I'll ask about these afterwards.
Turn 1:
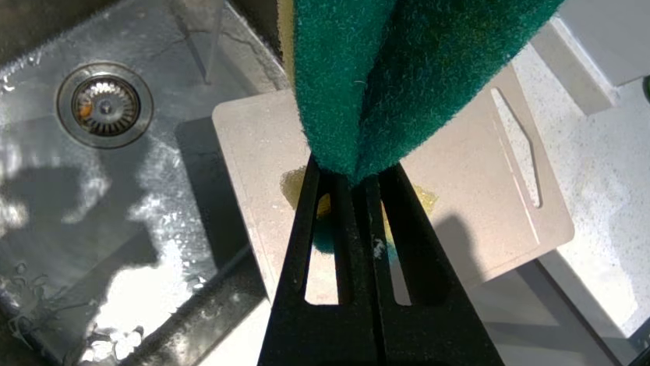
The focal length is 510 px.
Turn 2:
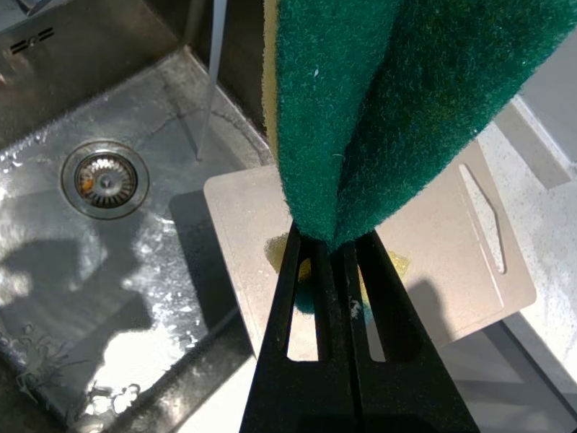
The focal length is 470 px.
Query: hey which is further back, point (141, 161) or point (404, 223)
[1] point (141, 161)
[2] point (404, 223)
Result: 1
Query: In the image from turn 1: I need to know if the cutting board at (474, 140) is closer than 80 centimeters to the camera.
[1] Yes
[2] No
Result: 1
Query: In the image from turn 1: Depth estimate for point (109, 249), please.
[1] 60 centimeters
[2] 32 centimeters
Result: 1
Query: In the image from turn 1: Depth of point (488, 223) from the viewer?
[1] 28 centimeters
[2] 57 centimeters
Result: 2
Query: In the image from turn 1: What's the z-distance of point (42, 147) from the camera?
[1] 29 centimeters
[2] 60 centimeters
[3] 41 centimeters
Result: 2
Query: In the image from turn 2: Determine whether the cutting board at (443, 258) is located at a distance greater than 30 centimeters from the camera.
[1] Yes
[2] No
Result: 1
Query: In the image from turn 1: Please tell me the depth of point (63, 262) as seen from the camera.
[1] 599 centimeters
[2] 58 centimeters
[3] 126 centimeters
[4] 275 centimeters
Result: 2
